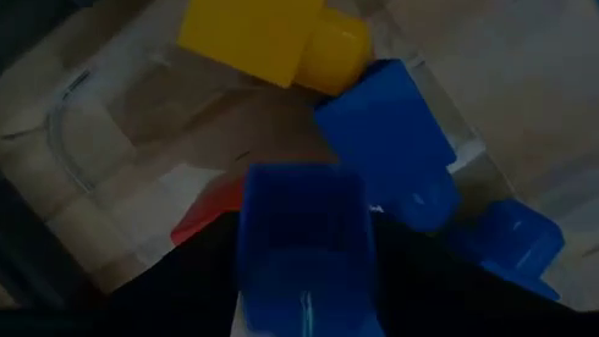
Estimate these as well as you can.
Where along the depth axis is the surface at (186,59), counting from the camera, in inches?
Around 6.1 in

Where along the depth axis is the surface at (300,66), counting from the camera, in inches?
Around 4.9 in

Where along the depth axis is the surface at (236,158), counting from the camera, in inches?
Around 6.5 in

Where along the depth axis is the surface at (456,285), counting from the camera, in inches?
Around 2.7 in

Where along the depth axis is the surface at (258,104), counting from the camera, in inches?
Around 6.3 in

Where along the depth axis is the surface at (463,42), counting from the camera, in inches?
Around 6.0 in

